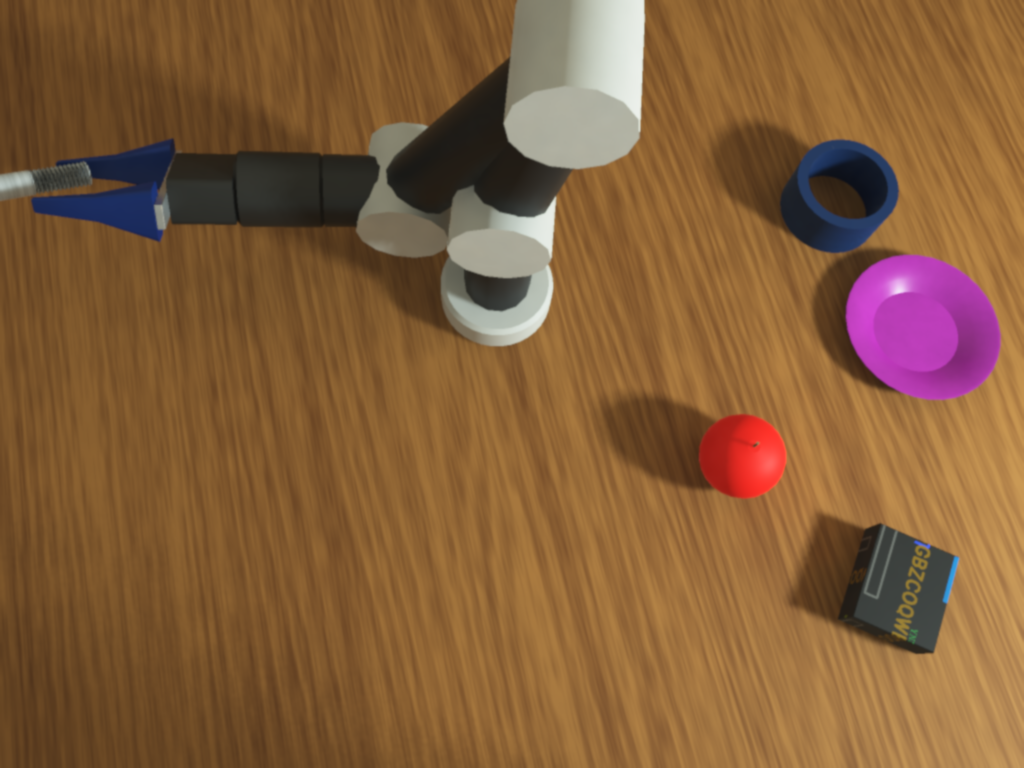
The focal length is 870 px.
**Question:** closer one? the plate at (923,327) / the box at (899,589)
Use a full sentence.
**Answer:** For the plate at (923,327) versus the box at (899,589), closer to the camera is the box.

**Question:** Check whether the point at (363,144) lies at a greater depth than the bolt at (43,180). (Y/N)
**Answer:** Y.

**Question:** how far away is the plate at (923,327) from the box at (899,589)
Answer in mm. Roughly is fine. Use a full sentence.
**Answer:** The actual distance between the box at (899,589) and the plate at (923,327) is close to 257 mm.

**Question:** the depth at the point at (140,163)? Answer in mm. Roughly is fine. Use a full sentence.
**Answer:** The distance between the camera and the point at (140,163) comes out to 724 mm.

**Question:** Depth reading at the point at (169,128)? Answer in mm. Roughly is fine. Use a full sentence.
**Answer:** The distance from the camera to the point at (169,128) is 857 mm.

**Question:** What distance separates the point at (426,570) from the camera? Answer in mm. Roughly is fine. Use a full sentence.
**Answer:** The image puts the point at (426,570) at a depth of 734 mm.

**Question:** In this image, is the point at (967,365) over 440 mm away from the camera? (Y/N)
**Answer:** Y.

